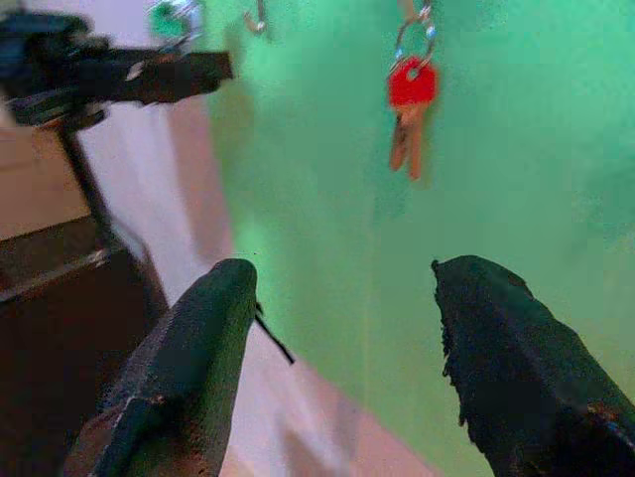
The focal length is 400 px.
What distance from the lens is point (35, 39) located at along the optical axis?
7.64 inches

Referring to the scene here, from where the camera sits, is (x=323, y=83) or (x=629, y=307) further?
(x=323, y=83)

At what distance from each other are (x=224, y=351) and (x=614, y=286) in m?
0.131

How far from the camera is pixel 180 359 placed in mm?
63

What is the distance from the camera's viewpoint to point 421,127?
0.162 m

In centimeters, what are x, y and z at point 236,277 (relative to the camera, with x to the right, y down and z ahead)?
(-1.8, 1.0, 9.1)

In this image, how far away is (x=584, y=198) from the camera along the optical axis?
12.9 centimetres

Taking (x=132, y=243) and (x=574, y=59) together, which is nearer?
(x=574, y=59)

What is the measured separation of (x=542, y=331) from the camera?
6.8cm

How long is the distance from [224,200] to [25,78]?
0.529 feet

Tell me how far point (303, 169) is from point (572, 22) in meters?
0.147

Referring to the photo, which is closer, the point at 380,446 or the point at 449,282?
the point at 449,282

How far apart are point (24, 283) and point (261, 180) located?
0.492m

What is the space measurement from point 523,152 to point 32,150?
0.750m

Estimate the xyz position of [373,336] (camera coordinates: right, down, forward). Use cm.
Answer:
(3.6, 6.4, 25.5)

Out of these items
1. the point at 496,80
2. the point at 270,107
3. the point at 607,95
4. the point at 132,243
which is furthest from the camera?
the point at 132,243

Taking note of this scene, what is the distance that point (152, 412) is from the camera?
0.181ft

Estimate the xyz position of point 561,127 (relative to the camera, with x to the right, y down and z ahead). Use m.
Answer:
(0.077, -0.034, 0.127)

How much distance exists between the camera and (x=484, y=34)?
132mm

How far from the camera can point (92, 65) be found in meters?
0.201

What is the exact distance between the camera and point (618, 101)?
0.114 metres

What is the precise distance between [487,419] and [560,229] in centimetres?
9.1

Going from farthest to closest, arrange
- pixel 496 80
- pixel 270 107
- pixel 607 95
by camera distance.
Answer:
pixel 270 107
pixel 496 80
pixel 607 95
